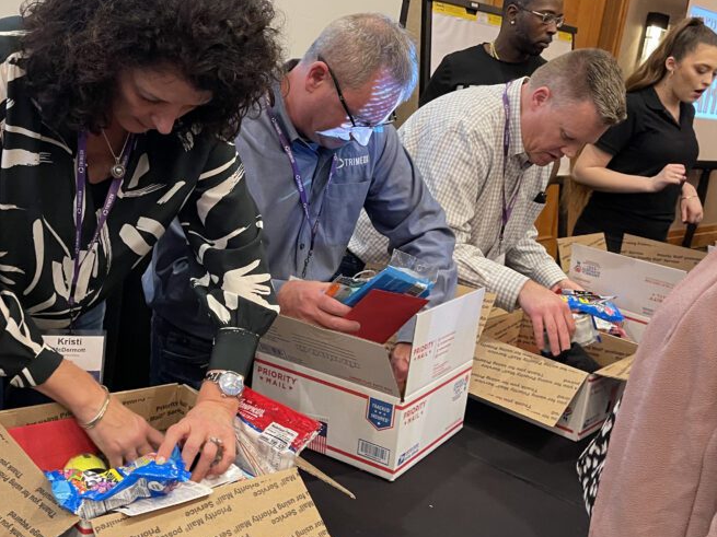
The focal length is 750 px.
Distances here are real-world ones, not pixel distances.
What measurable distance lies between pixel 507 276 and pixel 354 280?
39 cm

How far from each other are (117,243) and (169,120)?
0.22 metres

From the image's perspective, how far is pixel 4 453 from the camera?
0.75 m

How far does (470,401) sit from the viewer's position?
154cm

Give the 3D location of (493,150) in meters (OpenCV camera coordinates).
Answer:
(0.31, -0.27, 1.76)

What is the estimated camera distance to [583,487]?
111cm

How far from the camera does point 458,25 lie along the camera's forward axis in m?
3.60

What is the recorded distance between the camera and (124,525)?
74 cm

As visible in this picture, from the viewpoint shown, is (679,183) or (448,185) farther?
(679,183)

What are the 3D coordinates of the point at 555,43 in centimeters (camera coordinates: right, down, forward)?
(116, -135, 459)

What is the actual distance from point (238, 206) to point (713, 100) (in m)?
6.13

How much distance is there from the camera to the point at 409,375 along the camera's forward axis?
3.74 ft

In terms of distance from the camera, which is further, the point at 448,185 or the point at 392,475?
the point at 448,185

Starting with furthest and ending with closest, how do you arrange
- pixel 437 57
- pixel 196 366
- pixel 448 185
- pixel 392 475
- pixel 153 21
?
pixel 437 57, pixel 448 185, pixel 196 366, pixel 392 475, pixel 153 21

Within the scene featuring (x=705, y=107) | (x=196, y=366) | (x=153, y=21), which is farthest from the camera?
(x=705, y=107)

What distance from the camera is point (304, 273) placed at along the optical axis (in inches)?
63.5

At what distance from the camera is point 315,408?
3.98 feet

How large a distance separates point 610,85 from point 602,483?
1.13 meters

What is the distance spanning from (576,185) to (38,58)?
256cm

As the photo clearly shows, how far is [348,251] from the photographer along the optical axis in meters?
1.93

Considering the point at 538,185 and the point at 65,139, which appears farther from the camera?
the point at 538,185

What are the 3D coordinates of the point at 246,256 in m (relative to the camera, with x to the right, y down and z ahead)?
(-0.17, -0.02, 1.17)

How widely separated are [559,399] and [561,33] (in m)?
3.70
